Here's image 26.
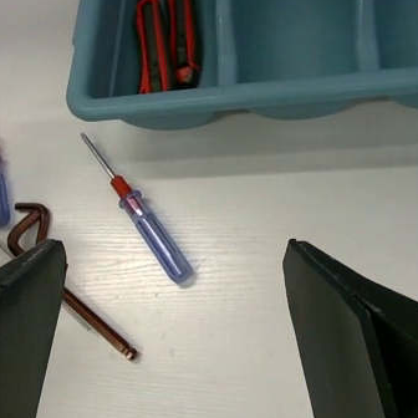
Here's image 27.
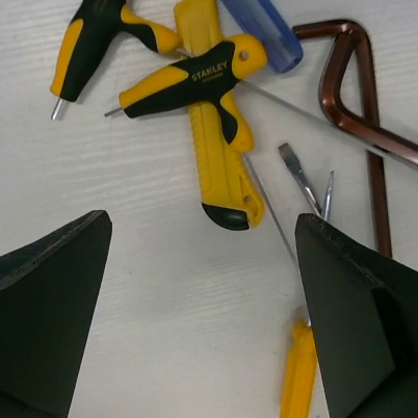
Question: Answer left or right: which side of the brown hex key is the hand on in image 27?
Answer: left

